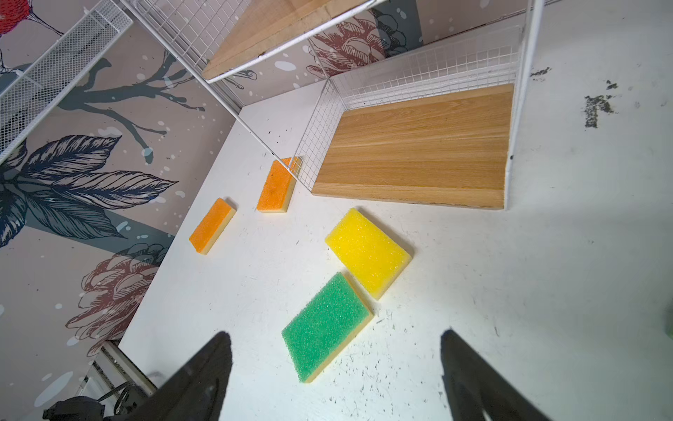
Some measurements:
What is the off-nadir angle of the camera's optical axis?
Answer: roughly 41 degrees
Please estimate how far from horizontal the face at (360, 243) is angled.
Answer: roughly 1 degree
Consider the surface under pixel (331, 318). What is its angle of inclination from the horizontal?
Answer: roughly 1 degree
